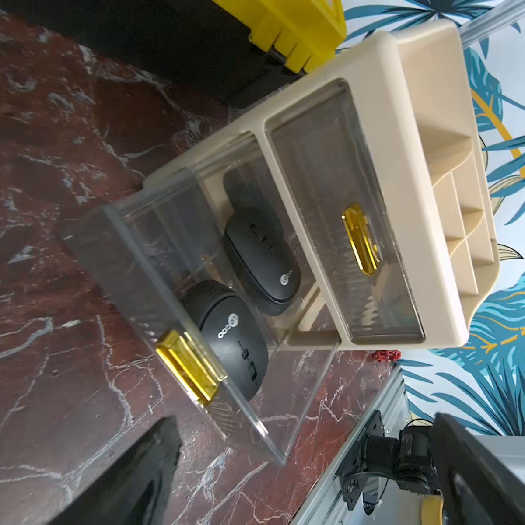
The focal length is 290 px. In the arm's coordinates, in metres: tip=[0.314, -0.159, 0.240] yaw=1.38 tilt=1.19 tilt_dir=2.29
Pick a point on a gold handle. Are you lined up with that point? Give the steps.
Gold handle: at (365, 248)
Spot straight below the gripper: (45, 401)
Gap right in the image ~ 0.092 m
Gap up in the image ~ 0.093 m
Image right, in the arm's axes = (cos(yaw), sin(yaw)) = (cos(1.38), sin(1.38)) = (0.190, 0.982)
Image up, in the arm's axes = (-sin(yaw), cos(yaw)) = (-0.982, 0.190)
Move = gap right * image right + gap up * image up = 0.092 * (0.190, 0.982) + 0.093 * (-0.982, 0.190) = (-0.074, 0.108) m
New position = tip + move = (0.314, -0.159) + (-0.074, 0.108) = (0.240, -0.051) m
Length of the move = sqrt((-0.074)**2 + 0.108**2) = 0.131 m
Lined up (within 0.02 m)? 0.131 >= 0.02, so no
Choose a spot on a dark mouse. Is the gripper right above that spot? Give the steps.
Dark mouse: at (216, 309)
Spot straight below the gripper: (45, 401)
Gap right in the image ~ 0.048 m
Gap up in the image ~ 0.057 m
Image right, in the arm's axes = (cos(yaw), sin(yaw)) = (cos(1.38), sin(1.38)) = (0.190, 0.982)
Image up, in the arm's axes = (-sin(yaw), cos(yaw)) = (-0.982, 0.190)
Move = gap right * image right + gap up * image up = 0.048 * (0.190, 0.982) + 0.057 * (-0.982, 0.190) = (-0.047, 0.058) m
New position = tip + move = (0.314, -0.159) + (-0.047, 0.058) = (0.267, -0.101) m
Length of the move = sqrt((-0.047)**2 + 0.058**2) = 0.075 m
Lined up (within 0.02 m)? 0.075 >= 0.02, so no
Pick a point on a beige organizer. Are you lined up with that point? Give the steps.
Beige organizer: at (365, 141)
Spot straight below the gripper: (45, 401)
Gap right in the image ~ 0.051 m
Gap up in the image ~ 0.140 m
Image right, in the arm's axes = (cos(yaw), sin(yaw)) = (cos(1.38), sin(1.38)) = (0.190, 0.982)
Image up, in the arm's axes = (-sin(yaw), cos(yaw)) = (-0.982, 0.190)
Move = gap right * image right + gap up * image up = 0.051 * (0.190, 0.982) + 0.140 * (-0.982, 0.190) = (-0.128, 0.077) m
New position = tip + move = (0.314, -0.159) + (-0.128, 0.077) = (0.186, -0.082) m
Length of the move = sqrt((-0.128)**2 + 0.077**2) = 0.149 m
Lined up (within 0.02 m)? 0.149 >= 0.02, so no
